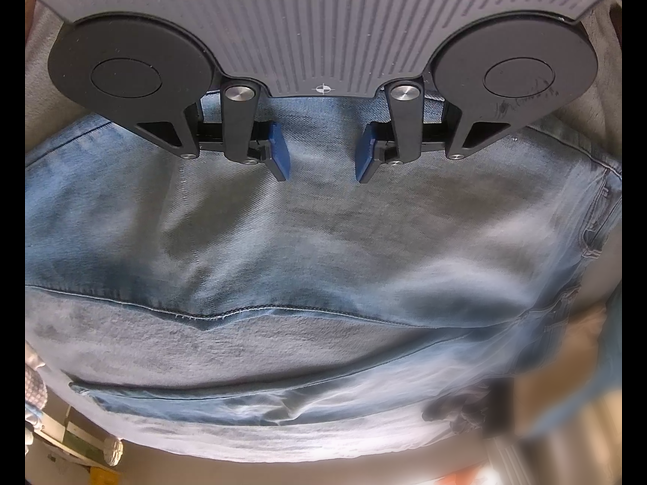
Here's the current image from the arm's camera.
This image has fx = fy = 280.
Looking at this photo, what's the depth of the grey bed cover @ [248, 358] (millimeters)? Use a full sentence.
The distance from the camera to the grey bed cover @ [248, 358] is 266 mm.
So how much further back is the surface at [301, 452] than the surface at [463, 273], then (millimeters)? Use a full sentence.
From the viewpoint, the surface at [301, 452] is farther than the surface at [463, 273] by approximately 358 mm.
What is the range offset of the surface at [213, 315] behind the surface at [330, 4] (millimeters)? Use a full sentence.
The extra depth of the surface at [213, 315] over the surface at [330, 4] is 151 mm.
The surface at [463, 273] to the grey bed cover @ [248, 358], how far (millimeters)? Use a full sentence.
The actual distance between the surface at [463, 273] and the grey bed cover @ [248, 358] is close to 222 mm.
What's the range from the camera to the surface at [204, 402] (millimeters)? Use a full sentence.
Relative to the camera, the surface at [204, 402] sits at a depth of 331 mm.
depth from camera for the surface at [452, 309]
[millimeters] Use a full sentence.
The distance between the lens and the surface at [452, 309] is 224 mm.
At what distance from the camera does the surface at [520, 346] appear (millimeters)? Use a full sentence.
Along the camera's viewing axis, the surface at [520, 346] is 310 mm out.
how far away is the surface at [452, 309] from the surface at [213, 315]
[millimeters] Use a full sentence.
The real-world distance between the surface at [213, 315] and the surface at [452, 309] is approximately 199 mm.
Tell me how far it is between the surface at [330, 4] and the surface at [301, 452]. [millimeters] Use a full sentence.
The surface at [330, 4] and the surface at [301, 452] are 787 mm apart.
